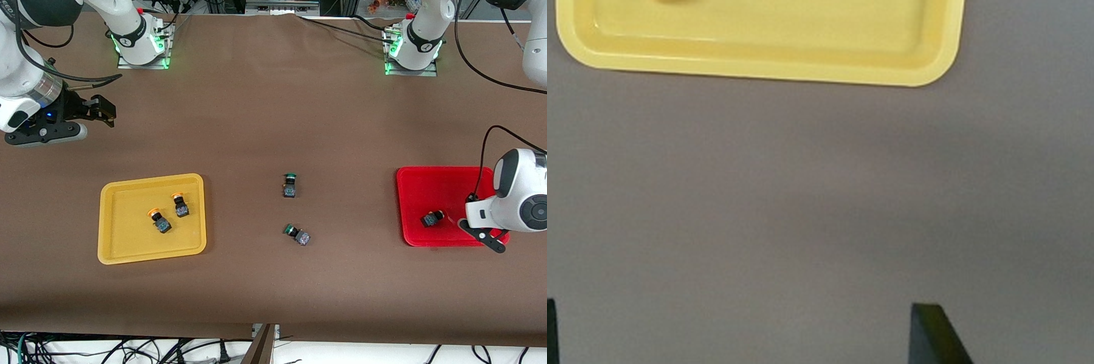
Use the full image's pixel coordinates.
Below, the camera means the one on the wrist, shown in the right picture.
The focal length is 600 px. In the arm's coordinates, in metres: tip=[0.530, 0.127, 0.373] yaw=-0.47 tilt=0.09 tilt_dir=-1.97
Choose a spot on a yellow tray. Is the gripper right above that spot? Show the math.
Yellow tray: at (591, 41)
Going straight down, the gripper lands at: (759, 80)
Offset right in the picture ~ -0.141 m
Offset up in the picture ~ 0.038 m
Picture right, in the arm's axes = (cos(yaw), sin(yaw)) = (cos(-0.47), sin(-0.47)) = (0.892, -0.453)
Picture up, in the arm's axes = (-sin(yaw), cos(yaw)) = (0.453, 0.892)
Move = offset right * picture right + offset up * picture up = -0.141 * (0.892, -0.453) + 0.038 * (0.453, 0.892) = (-0.109, 0.098) m
New position = tip + move = (0.530, 0.127) + (-0.109, 0.098) = (0.421, 0.225) m
Distance to move = sqrt((-0.109)**2 + 0.098**2) = 0.147 m
Lined up (within 0.02 m)? 0.147 >= 0.02, so no
